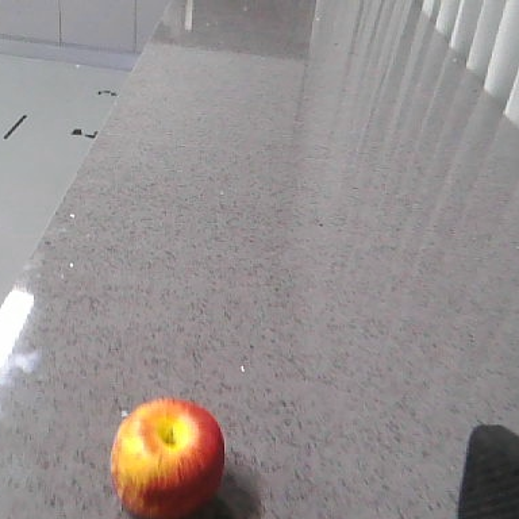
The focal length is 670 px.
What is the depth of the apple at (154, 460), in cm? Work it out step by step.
True size: about 6.9 cm
Endpoints: (111, 460), (223, 460)
Size in pixels = 223 - 111 = 112 px
Distance from the camera = focal length * true size / size in pixels = 670 * 6.9 / 112 = 41.3 cm
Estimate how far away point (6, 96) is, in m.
3.250
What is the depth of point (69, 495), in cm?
44.3
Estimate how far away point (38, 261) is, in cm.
66.2
